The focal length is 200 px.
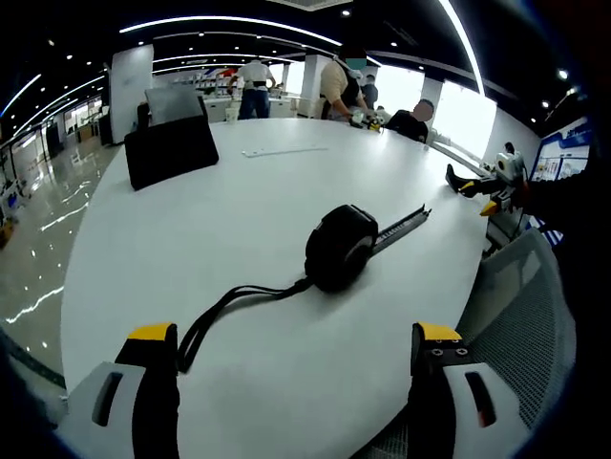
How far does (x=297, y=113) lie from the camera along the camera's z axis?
4.868 meters

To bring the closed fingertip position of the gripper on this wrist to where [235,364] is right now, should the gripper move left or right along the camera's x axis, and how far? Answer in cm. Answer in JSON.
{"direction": "left", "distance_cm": 6.2}

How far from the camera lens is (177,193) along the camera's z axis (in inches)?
13.05

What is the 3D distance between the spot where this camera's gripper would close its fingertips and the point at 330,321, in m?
0.087

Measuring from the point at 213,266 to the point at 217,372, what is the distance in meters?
0.125

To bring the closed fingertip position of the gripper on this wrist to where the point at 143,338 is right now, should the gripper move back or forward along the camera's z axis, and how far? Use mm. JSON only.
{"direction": "back", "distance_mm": 47}

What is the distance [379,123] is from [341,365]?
1.542 metres

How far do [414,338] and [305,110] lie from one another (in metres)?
5.788

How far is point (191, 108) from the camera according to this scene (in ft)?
3.042

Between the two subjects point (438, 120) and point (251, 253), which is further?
point (438, 120)

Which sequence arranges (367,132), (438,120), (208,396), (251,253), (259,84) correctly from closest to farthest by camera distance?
(208,396), (251,253), (367,132), (259,84), (438,120)

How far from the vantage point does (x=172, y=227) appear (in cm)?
26.2

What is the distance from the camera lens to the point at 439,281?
25.0cm

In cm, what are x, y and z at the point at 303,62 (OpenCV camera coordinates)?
(2.5, -521.7, 454.7)

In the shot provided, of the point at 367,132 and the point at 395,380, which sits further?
the point at 367,132

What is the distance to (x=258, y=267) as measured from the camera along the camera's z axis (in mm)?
233

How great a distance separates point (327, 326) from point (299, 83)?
666.8 cm

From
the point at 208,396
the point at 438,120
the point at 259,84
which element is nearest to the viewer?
the point at 208,396

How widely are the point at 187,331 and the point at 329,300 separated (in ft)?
0.504

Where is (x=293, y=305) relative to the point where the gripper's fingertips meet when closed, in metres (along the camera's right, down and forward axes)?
(-0.013, 0.016, 0.086)

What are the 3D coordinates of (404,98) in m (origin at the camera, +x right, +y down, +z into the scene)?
(2.668, -3.543, 3.914)

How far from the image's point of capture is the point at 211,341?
156 mm

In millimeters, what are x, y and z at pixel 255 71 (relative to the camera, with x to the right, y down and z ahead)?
(-603, -2085, 1931)

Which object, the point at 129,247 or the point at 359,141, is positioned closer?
the point at 129,247

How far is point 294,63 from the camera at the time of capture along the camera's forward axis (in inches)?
185.09

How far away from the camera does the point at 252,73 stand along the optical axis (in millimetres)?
1936

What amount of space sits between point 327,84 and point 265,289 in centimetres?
153.7
